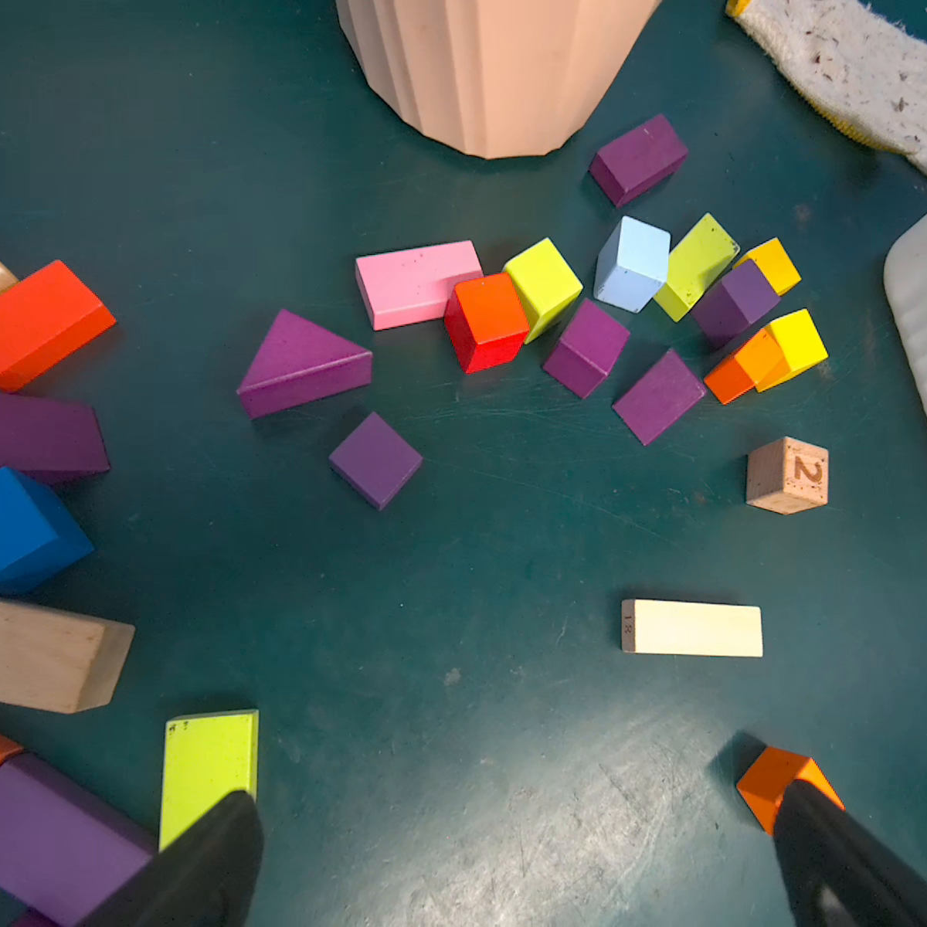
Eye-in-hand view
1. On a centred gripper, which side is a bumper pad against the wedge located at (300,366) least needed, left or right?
right
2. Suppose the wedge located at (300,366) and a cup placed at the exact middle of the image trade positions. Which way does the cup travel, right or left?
left
